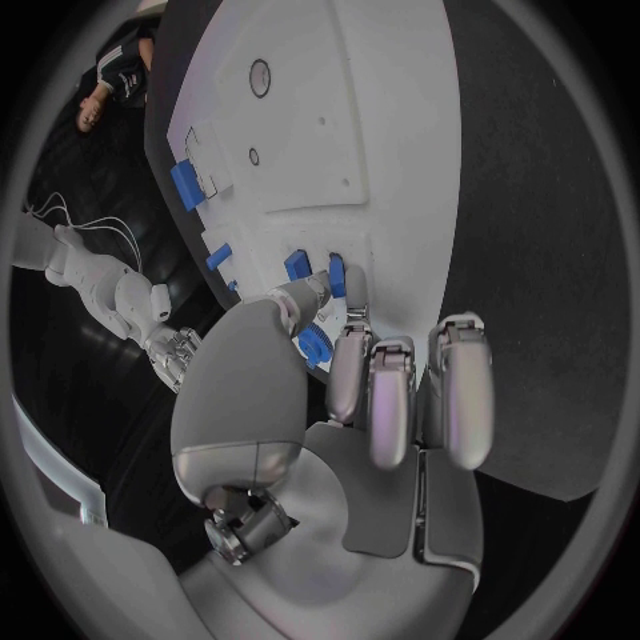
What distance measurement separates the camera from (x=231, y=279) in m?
0.304

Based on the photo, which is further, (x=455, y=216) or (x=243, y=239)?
(x=243, y=239)

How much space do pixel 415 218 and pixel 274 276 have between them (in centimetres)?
17.1

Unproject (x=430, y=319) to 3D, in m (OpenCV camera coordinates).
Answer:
(0.077, -0.002, 0.117)

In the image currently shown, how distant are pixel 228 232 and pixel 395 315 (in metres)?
0.217

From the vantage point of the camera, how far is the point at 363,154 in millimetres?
80

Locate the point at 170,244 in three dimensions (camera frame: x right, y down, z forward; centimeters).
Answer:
(-89.3, -36.6, 80.8)

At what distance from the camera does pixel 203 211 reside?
0.818 ft

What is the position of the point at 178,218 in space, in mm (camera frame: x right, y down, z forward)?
(-414, -240, 391)

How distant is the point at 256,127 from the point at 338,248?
9.7 centimetres

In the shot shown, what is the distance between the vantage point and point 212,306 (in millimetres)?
1178

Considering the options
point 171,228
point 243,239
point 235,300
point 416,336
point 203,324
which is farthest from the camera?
point 203,324

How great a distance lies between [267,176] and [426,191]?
0.113 meters

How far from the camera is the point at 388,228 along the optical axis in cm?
10.0

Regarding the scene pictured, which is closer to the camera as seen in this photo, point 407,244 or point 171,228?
point 407,244

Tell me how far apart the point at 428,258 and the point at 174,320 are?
1.328 metres

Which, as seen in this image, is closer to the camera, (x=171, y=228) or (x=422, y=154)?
(x=422, y=154)

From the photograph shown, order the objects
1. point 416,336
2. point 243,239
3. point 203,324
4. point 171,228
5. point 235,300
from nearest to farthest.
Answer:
point 416,336
point 243,239
point 235,300
point 171,228
point 203,324

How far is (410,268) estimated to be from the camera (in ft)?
0.347

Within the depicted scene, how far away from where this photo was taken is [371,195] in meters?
0.093

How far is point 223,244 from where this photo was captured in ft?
0.795

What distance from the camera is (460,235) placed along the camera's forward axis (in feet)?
0.254

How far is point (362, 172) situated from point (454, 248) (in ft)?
0.202
